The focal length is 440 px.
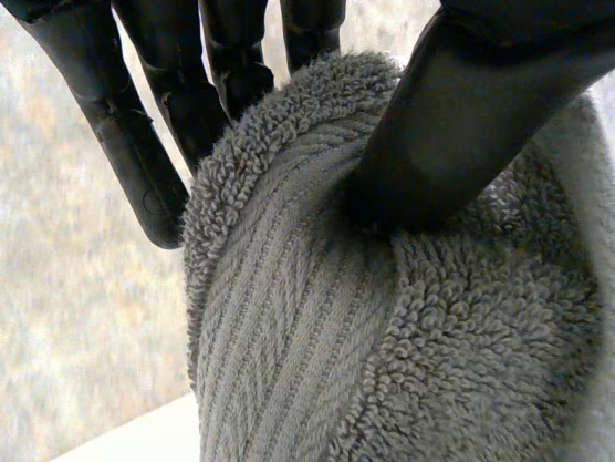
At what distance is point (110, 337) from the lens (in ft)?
1.942

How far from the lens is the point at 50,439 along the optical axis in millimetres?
574

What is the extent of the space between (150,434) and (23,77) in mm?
492

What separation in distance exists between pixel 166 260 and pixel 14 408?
27.5 cm

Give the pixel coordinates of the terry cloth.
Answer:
(385,355)

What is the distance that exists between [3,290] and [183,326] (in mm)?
234

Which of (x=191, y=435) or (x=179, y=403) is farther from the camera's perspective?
(x=179, y=403)

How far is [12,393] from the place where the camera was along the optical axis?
558 millimetres

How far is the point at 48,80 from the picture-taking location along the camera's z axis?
0.553m

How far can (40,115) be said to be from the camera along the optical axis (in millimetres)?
553

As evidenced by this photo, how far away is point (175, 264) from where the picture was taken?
614 mm

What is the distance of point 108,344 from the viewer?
0.592 m

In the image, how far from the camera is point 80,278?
577 millimetres

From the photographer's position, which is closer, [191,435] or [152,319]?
[191,435]

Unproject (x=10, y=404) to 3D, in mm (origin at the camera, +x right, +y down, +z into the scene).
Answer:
(-393, 230, 558)

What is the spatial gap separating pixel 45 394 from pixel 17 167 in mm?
304

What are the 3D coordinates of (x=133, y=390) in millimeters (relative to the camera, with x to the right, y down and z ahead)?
(-247, 226, 604)
